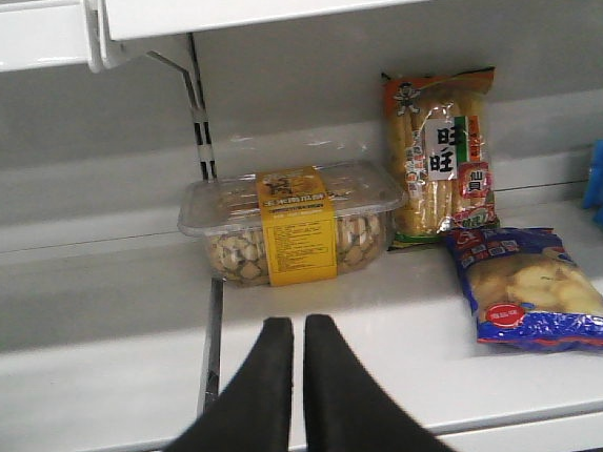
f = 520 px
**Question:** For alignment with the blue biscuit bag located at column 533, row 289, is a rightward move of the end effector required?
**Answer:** Yes

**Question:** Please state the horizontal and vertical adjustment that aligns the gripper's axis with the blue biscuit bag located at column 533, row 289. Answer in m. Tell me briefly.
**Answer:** It's 0.205 m right and 0.141 m down.

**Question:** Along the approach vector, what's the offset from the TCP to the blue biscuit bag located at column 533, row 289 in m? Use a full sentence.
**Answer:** The gripper's remaining advance to be level with the blue biscuit bag located at column 533, row 289 is 0.292 m.

